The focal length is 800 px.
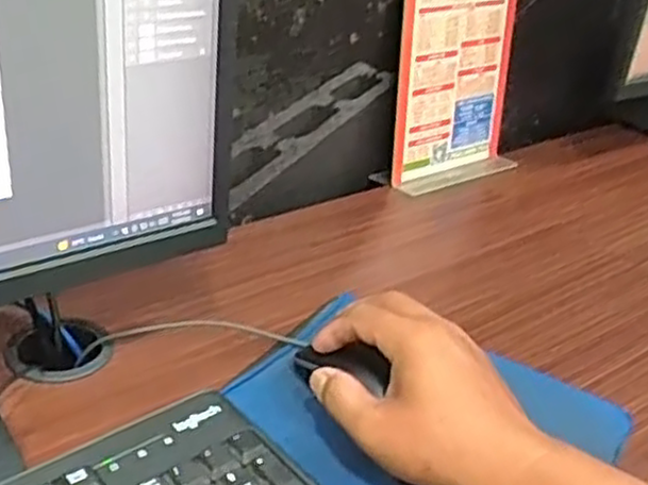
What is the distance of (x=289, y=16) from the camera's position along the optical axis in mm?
637

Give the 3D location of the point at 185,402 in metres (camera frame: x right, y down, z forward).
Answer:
(-0.078, 0.090, 0.444)

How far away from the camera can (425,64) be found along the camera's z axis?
29.04 inches

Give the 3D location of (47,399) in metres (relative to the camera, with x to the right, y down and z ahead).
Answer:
(-0.161, 0.091, 0.458)

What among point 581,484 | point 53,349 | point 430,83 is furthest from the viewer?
point 430,83

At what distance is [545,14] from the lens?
0.88 m

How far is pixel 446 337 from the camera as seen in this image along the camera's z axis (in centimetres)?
42.2

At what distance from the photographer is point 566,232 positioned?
27.02 inches

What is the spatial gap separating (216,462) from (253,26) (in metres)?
0.35

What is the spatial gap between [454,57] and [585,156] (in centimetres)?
20.9

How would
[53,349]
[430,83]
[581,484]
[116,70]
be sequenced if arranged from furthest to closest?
[430,83] > [53,349] > [116,70] > [581,484]

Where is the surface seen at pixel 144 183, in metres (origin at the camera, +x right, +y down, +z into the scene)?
(-0.101, -0.033, 0.449)

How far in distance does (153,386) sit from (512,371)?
0.24 m

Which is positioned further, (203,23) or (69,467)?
(203,23)

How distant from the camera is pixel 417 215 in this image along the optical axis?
746 mm

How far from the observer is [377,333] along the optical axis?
1.429 ft

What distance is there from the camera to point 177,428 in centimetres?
42.3

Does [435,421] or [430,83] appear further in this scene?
[430,83]

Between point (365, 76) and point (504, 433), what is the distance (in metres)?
0.41

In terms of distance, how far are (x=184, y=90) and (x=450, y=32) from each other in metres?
0.38

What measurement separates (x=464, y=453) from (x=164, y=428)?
0.16m

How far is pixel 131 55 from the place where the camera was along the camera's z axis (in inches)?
16.08

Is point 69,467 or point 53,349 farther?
point 53,349
